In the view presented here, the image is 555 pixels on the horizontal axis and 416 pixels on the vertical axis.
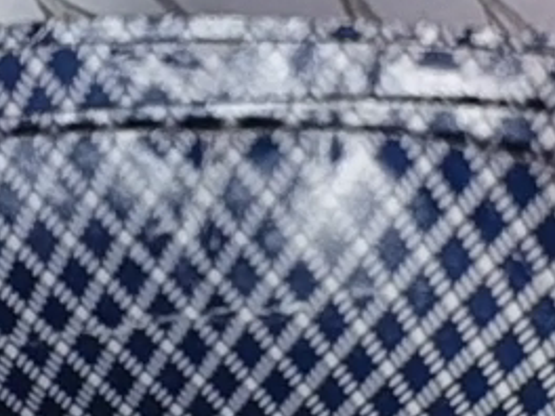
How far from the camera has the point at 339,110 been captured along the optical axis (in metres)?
0.042

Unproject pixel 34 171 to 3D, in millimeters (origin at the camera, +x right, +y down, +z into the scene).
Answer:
(-15, -2, 43)

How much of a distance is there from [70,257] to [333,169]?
0.058ft

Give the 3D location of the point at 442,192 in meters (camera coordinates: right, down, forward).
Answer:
(0.010, -0.001, 0.043)

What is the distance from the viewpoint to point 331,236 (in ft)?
0.144

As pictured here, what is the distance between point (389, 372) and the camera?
4.7 cm

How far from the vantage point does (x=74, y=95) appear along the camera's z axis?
0.042m

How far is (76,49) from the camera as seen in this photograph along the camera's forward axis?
0.042 m

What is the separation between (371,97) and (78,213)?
1.9cm

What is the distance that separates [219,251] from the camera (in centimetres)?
4.4

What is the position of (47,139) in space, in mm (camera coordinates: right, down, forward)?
(-14, -4, 43)

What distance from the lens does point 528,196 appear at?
0.138 feet

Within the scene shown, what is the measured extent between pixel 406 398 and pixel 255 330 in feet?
0.038

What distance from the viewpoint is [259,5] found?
0.216 ft

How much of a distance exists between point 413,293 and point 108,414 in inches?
0.91

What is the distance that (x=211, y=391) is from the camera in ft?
0.157
